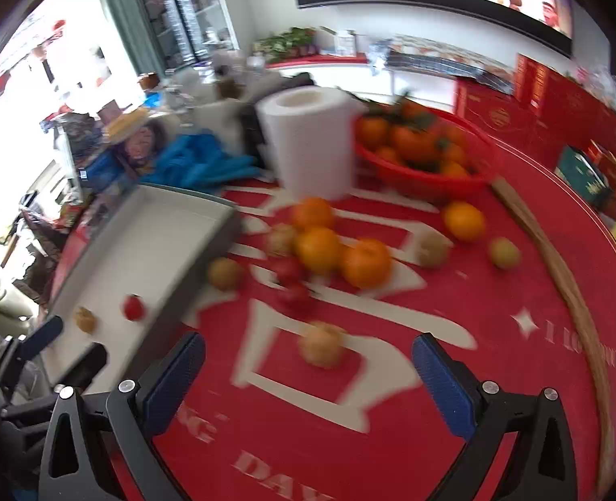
Range to pixel x=421, y=296? Tell me briefly.
Answer: Roughly 17.1 centimetres from the viewpoint.
Looking at this photo, what's the depth of pixel x=510, y=331? Tell me briefly.
Answer: Around 13.8 centimetres.
How far is pixel x=415, y=355 from where the picture was taken? Tell me briefly.
Answer: That's 10.1 centimetres.
Pixel x=498, y=247 vs pixel x=160, y=129, which is nearer the lens? Tell me briefly.
Answer: Pixel x=498, y=247, it seems.
